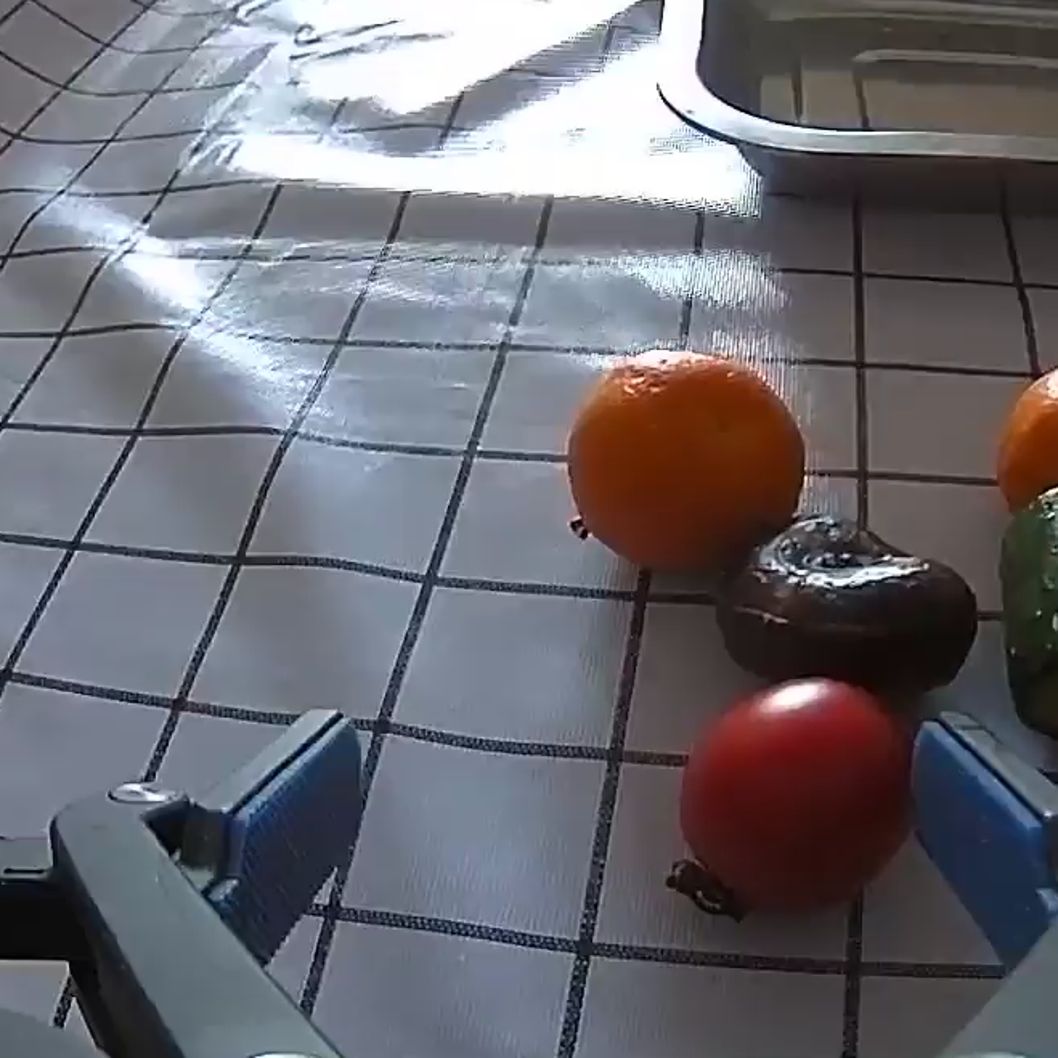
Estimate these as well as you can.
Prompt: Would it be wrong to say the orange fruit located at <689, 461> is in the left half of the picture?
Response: yes

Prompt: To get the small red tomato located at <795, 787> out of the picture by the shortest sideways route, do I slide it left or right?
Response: right

